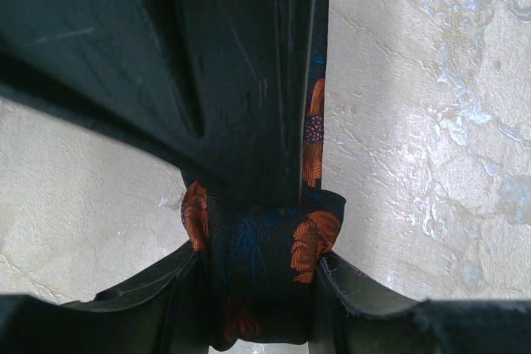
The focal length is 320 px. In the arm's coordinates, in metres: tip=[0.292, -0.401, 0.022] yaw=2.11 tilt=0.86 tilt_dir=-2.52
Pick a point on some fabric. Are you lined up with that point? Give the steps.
Fabric: pixel (260, 247)
Going straight down, the gripper lands at: (261, 230)
Error right in the picture: about 0.006 m
Error up in the picture: about 0.001 m
Picture right, in the arm's axes = (cos(yaw), sin(yaw)) = (cos(2.11), sin(2.11)) = (-0.513, 0.858)
Picture up, in the arm's axes = (-sin(yaw), cos(yaw)) = (-0.858, -0.513)
Move = error right * picture right + error up * picture up = 0.006 * (-0.513, 0.858) + 0.001 * (-0.858, -0.513) = (-0.004, 0.005) m
Goal = tip + move = (0.292, -0.401) + (-0.004, 0.005) = (0.288, -0.396) m
Length of the move = sqrt((-0.004)^2 + 0.005^2) = 0.006 m
Lined up (within 0.02 m)? 0.006 < 0.02, so yes
